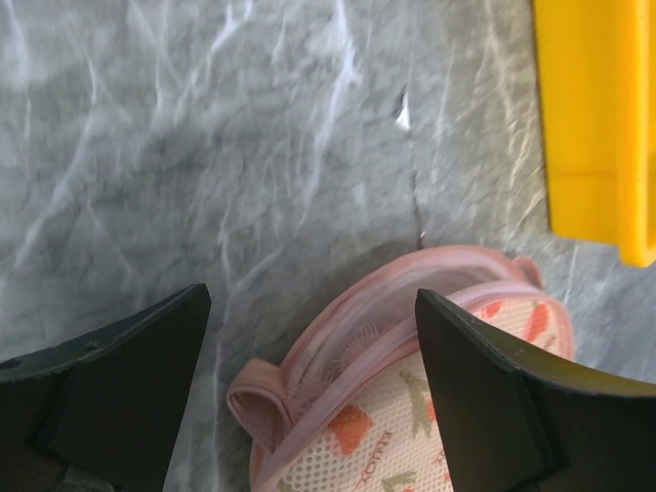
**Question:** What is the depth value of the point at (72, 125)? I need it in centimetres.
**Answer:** 12.7 centimetres.

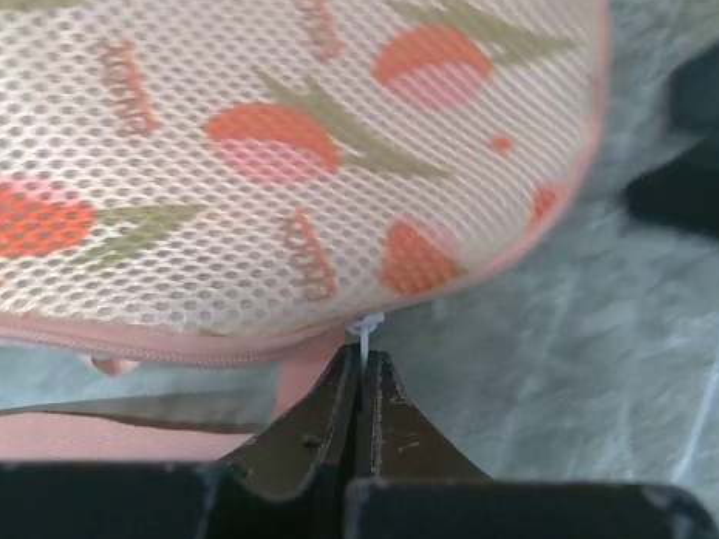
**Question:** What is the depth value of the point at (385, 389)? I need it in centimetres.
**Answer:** 11.2 centimetres.

